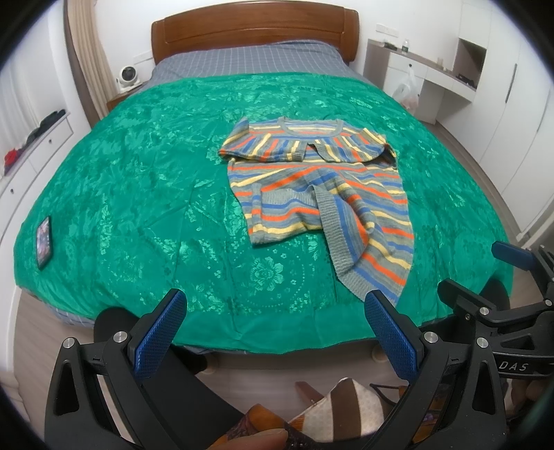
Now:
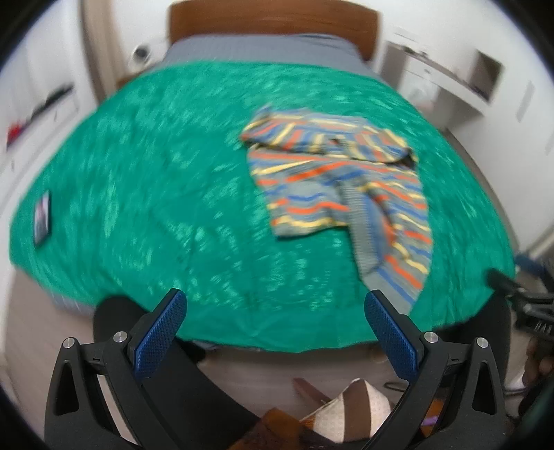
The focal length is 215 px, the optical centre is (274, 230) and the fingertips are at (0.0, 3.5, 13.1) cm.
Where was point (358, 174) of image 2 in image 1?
[331, 177]
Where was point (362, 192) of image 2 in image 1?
[334, 194]
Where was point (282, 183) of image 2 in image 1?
[256, 193]
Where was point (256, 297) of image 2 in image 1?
[237, 302]
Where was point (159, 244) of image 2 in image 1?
[149, 258]
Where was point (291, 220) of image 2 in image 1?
[265, 228]
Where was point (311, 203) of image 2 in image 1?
[285, 210]
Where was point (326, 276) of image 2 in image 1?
[303, 278]
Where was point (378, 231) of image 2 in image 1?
[351, 230]
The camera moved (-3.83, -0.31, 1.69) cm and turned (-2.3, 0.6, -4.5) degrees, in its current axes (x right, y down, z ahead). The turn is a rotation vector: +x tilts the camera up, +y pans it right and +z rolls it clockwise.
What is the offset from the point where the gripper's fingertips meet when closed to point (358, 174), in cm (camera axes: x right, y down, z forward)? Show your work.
Same point in image 1: (331, 177)
Lens distortion: too large to triangulate
Estimated depth ~ 32.0 cm
Right of the camera ~ 13.5 cm
Down from the camera ~ -9.0 cm
Offset = (right, down, depth) - fingertips = (13.5, -9.0, 32.0) - (0.0, 3.5, 13.1) = (13.5, -12.5, 18.9) cm
Between the fingers? no
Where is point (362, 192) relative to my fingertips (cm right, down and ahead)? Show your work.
Same point in image 1: (334, 194)
Lens distortion: too large to triangulate
Estimated depth ~ 30.7 cm
Right of the camera ~ 13.5 cm
Down from the camera ~ -5.9 cm
Offset = (right, down, depth) - fingertips = (13.5, -5.9, 30.7) - (0.0, 3.5, 13.1) = (13.5, -9.4, 17.6) cm
Between the fingers? no
